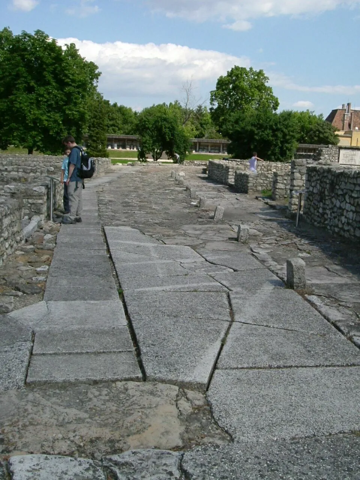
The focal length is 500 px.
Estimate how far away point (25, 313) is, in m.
4.539
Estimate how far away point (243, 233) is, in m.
8.578
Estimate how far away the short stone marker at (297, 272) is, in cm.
553.9
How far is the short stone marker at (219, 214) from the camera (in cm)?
1125.0
